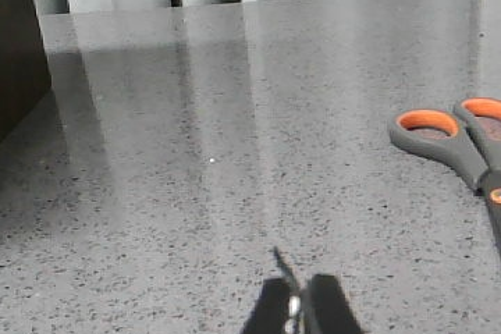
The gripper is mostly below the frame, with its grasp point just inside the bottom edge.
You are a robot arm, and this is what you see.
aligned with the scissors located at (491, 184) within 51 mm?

no

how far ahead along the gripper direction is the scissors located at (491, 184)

roughly 7.4 in

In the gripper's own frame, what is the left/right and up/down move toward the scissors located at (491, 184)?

right by 3.5 in / down by 2.4 in

